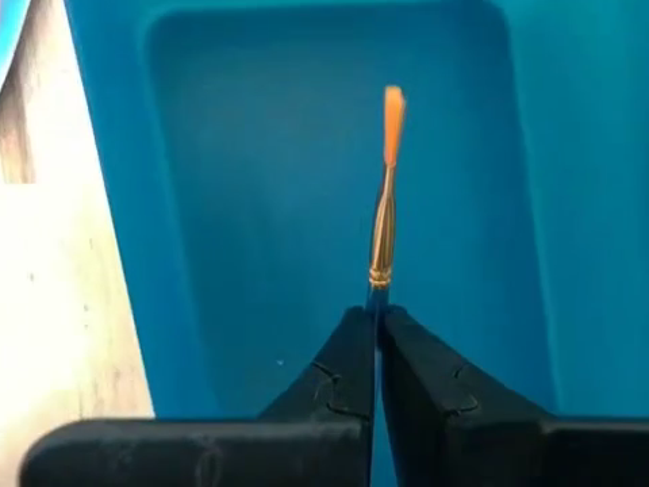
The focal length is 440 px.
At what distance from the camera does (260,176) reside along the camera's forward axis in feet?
0.595

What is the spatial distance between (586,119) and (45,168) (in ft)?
0.694

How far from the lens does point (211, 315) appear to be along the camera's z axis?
0.179m

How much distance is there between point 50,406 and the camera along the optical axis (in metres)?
0.167

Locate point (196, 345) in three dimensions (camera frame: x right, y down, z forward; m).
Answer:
(-0.051, 0.041, 0.177)

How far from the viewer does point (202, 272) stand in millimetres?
177

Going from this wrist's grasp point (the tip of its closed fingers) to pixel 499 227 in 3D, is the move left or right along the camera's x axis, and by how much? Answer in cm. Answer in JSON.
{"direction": "right", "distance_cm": 7.1}

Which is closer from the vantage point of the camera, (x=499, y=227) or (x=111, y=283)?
(x=111, y=283)

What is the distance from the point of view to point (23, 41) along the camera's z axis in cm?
16.0

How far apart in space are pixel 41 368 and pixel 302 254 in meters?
0.108

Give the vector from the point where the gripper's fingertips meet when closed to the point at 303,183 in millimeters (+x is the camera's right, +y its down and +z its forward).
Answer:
(-21, -46, 77)

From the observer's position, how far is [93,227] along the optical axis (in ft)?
0.551

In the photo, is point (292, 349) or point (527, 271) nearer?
point (292, 349)

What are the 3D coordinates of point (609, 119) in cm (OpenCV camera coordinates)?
(11.1, -4.8, 16.7)

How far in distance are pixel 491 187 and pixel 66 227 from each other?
0.596ft

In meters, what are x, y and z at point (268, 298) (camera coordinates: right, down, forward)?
(-0.023, 0.023, 0.184)

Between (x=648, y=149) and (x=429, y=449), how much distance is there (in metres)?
0.150

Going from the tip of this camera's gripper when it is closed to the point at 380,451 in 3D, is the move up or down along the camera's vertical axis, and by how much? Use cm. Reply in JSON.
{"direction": "down", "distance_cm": 7.5}

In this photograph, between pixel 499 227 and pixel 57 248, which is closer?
pixel 57 248

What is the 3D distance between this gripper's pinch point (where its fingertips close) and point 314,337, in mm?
85

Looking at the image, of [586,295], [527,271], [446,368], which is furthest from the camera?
[527,271]

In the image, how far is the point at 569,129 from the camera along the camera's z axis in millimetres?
184

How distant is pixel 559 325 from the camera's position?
20.9 centimetres

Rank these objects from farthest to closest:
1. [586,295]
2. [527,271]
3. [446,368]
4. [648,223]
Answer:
[527,271] → [586,295] → [648,223] → [446,368]

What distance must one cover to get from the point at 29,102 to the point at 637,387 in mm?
260

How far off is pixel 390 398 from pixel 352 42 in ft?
0.510

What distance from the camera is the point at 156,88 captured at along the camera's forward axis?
0.560ft
